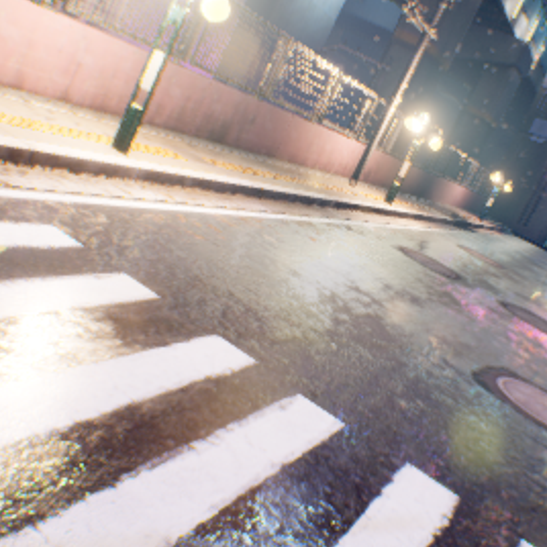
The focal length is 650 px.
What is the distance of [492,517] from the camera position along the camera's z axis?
3.61 meters

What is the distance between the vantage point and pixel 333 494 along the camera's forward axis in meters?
3.16

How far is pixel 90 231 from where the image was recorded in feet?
17.0

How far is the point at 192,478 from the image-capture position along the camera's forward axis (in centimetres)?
284

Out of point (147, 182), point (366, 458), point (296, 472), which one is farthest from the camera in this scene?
point (147, 182)

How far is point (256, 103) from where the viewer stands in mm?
11905

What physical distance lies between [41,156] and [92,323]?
2.73 metres

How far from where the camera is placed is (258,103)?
1195 centimetres

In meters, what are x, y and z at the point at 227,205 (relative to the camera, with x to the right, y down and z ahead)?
(-0.54, -0.88, 8.29)

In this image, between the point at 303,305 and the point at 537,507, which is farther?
the point at 303,305

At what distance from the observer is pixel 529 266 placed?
20775 mm

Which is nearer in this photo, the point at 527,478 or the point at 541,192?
the point at 527,478

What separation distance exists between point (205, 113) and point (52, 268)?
713cm

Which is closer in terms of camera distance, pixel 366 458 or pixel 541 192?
pixel 366 458

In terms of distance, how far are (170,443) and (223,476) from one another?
28 cm

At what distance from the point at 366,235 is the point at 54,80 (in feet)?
17.9

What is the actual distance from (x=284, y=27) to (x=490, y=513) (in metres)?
31.0

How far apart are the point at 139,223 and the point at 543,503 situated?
3929 mm

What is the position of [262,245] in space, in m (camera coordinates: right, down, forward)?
(-0.09, -0.32, 7.14)

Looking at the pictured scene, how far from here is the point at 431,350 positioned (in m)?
6.23

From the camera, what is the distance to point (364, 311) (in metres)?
6.48

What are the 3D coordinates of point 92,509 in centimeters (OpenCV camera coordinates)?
(-62, 82, 244)

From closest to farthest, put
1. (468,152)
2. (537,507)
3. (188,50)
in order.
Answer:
(537,507) → (188,50) → (468,152)
